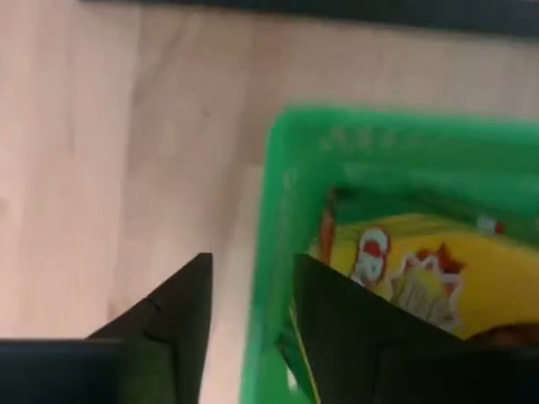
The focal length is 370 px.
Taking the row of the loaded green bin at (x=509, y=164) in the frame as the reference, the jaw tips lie below it.
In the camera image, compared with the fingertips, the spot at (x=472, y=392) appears lower.
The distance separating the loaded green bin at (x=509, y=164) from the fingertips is 8.9 cm.
